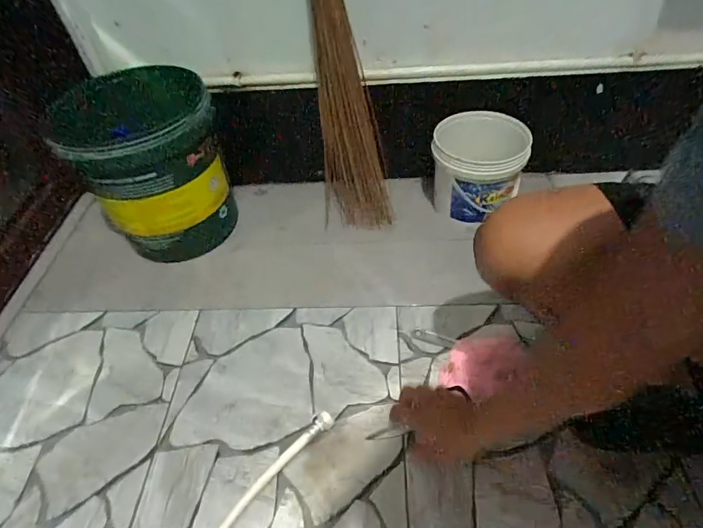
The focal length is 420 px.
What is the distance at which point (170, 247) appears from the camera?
3.148 feet

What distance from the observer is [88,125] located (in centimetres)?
77.3

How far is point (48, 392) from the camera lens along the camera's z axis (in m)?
0.766

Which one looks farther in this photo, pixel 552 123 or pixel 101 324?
pixel 552 123

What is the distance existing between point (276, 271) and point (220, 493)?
0.507 m

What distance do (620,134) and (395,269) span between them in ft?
2.072

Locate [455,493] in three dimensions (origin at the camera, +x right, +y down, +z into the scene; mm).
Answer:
(151, 333, 615)

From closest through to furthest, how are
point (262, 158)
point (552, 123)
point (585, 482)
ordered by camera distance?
point (585, 482) → point (552, 123) → point (262, 158)

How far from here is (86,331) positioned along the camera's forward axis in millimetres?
837

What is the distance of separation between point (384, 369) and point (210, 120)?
702 millimetres

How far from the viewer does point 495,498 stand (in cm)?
60.4

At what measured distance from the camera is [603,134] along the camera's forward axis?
1.011m

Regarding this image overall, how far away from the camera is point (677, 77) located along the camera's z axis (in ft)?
3.043

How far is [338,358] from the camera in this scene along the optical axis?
76.9 centimetres

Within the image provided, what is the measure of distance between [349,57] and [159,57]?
1.803 feet

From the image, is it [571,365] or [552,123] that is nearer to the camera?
[571,365]

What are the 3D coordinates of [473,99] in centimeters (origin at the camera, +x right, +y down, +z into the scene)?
(27.3, -36.8, 94.4)

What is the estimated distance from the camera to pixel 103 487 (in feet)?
2.144

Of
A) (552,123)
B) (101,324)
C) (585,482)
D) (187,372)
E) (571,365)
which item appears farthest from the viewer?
(552,123)

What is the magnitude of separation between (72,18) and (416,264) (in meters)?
0.874

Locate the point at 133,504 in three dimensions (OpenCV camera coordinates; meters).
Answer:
(-0.329, 0.362, 0.638)

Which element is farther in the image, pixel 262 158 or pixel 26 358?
pixel 262 158

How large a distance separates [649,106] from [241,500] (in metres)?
1.156
